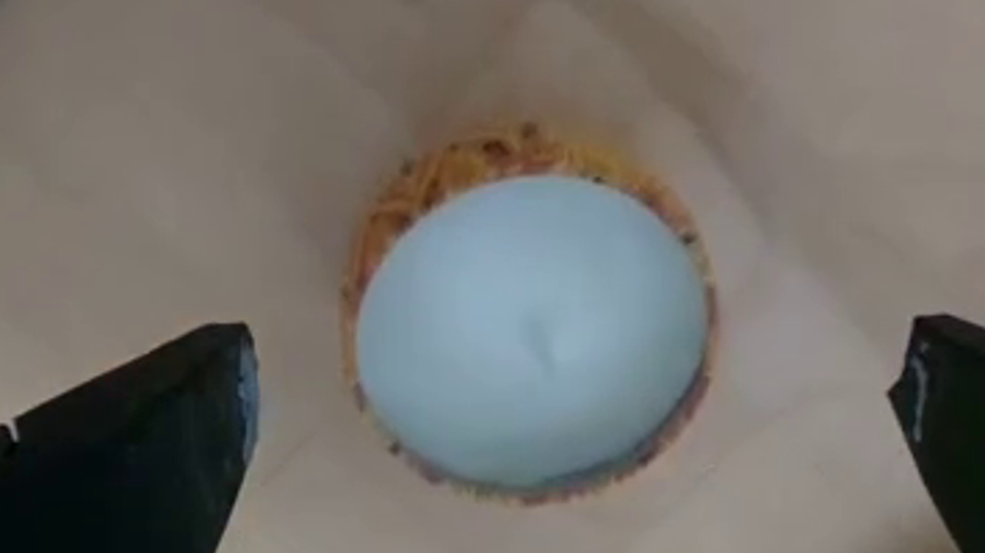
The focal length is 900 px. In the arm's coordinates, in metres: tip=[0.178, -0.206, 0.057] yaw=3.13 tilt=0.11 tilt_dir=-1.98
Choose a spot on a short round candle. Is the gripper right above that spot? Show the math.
Short round candle: pixel (532, 333)
Going straight down, the gripper lands at: (549, 268)
Gap right in the image ≈ -0.003 m
Gap up in the image ≈ -0.011 m
Image right, in the arm's axes = (cos(yaw), sin(yaw)) = (cos(3.13), sin(3.13)) = (-1.000, 0.012)
Image up, in the arm's axes = (-sin(yaw), cos(yaw)) = (-0.012, -1.000)
Move = gap right × image right + gap up × image up = -0.003 × (-1.000, 0.012) + (-0.011) × (-0.012, -1.000) = (0.003, 0.011) m
New position = tip + move = (0.178, -0.206) + (0.003, 0.011) = (0.181, -0.195) m
Distance to move = √(0.003² + 0.011²) = 0.011 m
Lined up (within 0.02 m)? 0.011 < 0.02, so yes
